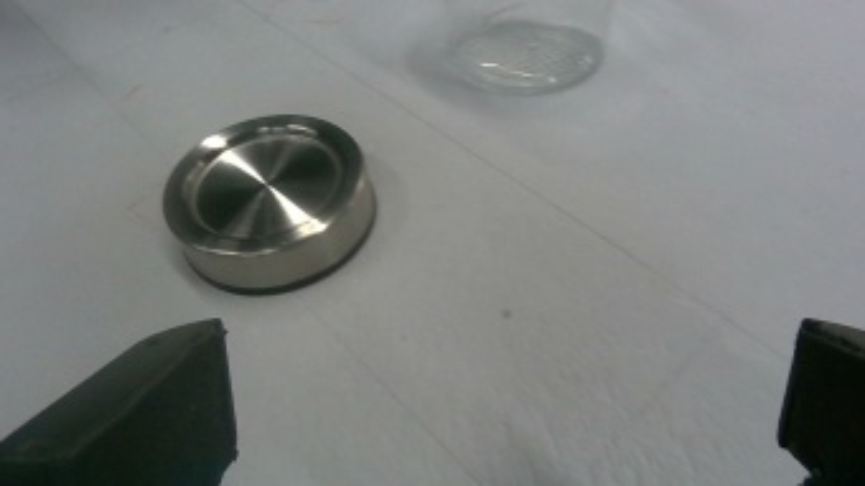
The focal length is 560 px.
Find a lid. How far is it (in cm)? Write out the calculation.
Position in the image: (270, 197)
Opposite edges: (175, 233), (364, 175)
Apparent size = sqrt((364 - 175)^2 + (233 - 175)^2) = 198 px
Actual size: about 6.6 cm
Distance from the camera = focal length * actual size / apparent size = 560 * 6.6 / 198 = 18.7 cm
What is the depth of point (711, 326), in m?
0.175
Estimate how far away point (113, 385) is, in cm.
6.8
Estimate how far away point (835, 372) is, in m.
0.078
